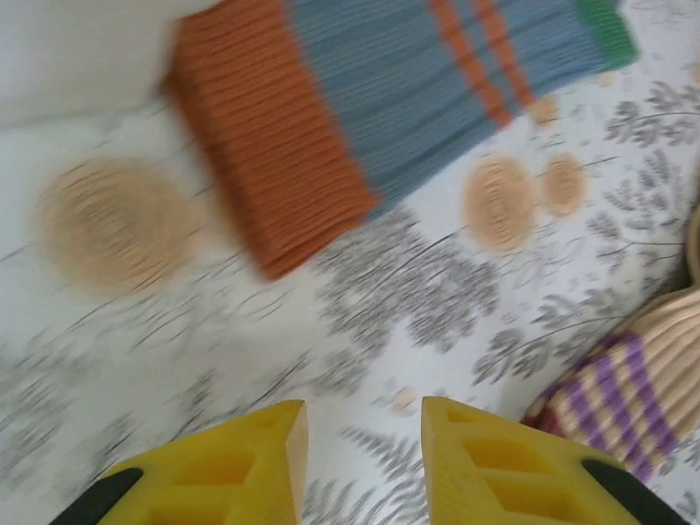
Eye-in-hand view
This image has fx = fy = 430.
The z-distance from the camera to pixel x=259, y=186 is 5 inches.
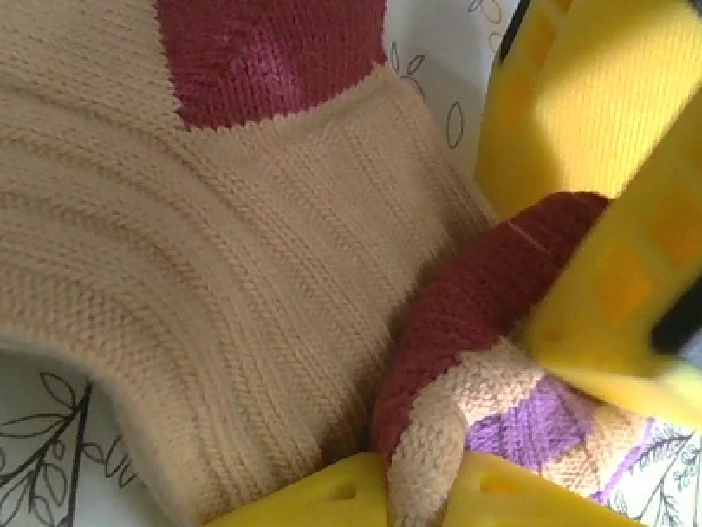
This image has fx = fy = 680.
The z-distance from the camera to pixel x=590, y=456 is 4 inches.
